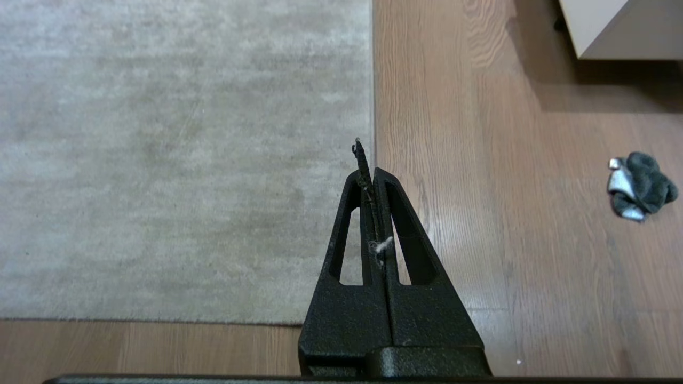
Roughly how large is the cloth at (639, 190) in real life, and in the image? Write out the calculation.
Actual span ≈ 14.8 cm
Opposite edges: (617, 157), (654, 213)
Apparent span = √((654 - 617)² + (213 - 157)²) = 67 px
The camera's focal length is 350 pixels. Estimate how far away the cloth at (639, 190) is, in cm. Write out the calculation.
Distance from the camera = focal length · actual span / apparent span = 350 · 14.8 / 67 = 77.3 cm
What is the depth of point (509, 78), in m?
0.912
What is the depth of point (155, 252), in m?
0.729
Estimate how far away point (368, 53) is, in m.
0.934
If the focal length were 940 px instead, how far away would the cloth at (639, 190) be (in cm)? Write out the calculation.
Distance from the camera = focal length · actual span / apparent span = 940 · 14.8 / 67 = 207.6 cm
